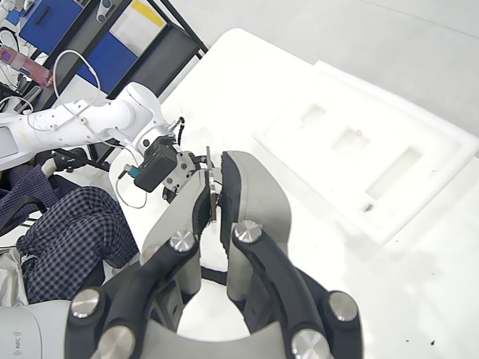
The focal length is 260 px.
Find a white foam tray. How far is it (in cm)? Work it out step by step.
Pixel: (371, 151)
Edge pixels: (305, 84), (432, 197)
Size in the image = sqrt((432 - 305)^2 + (197 - 84)^2) = 170 px
Real size ≈ 29.3 cm
Depth = focal length * real size / size in the image = 260 * 29.3 / 170 = 44.8 cm
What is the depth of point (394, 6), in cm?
116.7
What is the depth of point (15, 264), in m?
0.911
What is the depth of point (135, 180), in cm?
36.7
